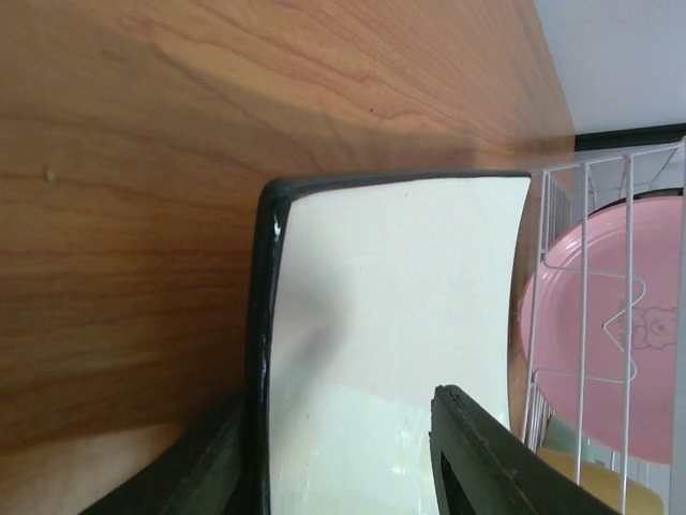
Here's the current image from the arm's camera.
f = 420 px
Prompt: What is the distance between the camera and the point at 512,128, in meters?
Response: 0.339

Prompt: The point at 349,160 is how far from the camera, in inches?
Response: 5.2

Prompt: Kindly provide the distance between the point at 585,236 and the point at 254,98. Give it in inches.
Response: 11.7

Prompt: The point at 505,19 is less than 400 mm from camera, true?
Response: Yes.

